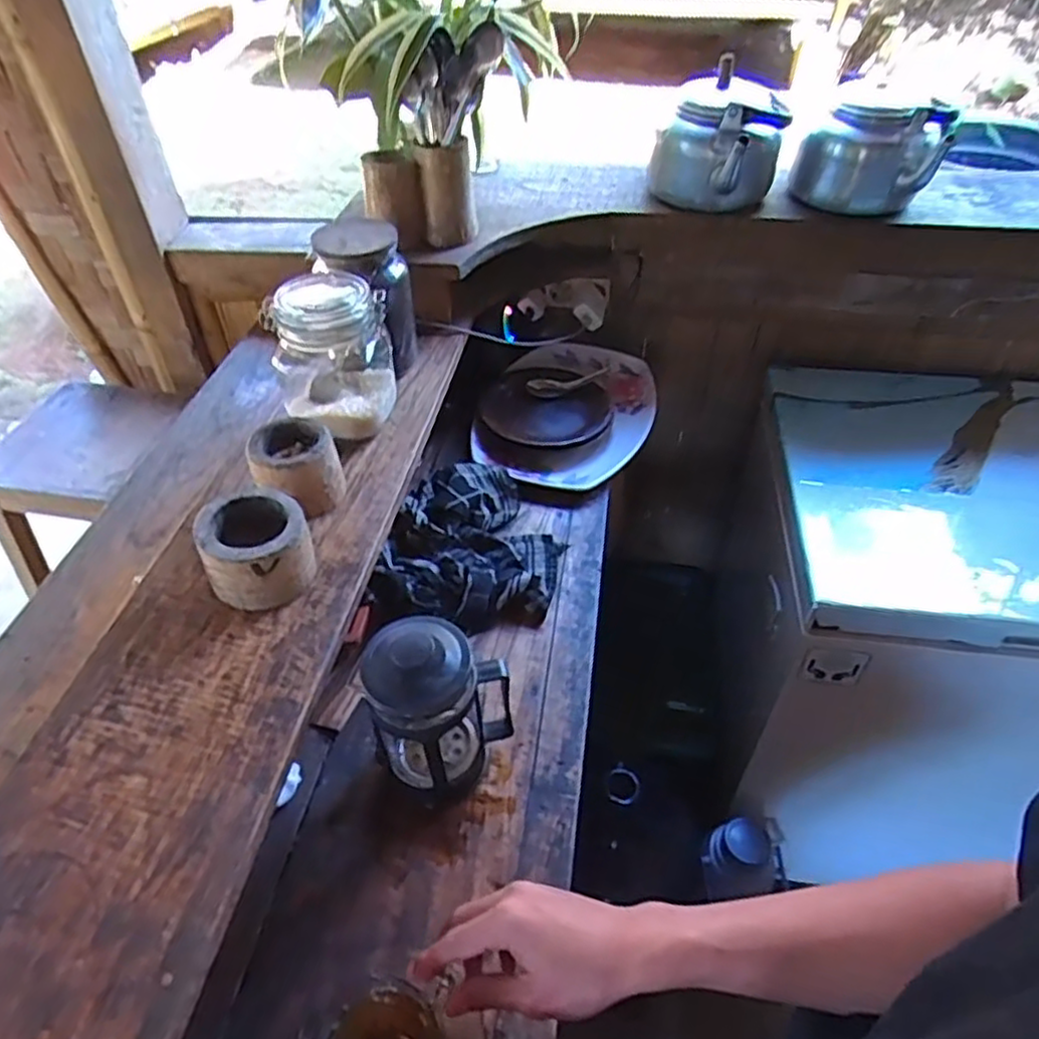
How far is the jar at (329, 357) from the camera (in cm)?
74.4
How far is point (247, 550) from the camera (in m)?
0.587
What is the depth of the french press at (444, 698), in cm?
60.7
